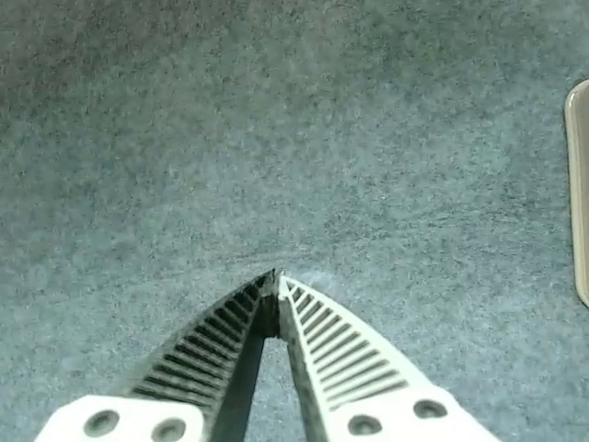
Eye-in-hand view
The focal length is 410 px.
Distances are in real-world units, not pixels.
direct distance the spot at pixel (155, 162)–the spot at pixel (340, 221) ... 15.7 cm
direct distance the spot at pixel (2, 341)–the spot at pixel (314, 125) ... 32.8 cm
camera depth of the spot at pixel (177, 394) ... 8.2 cm
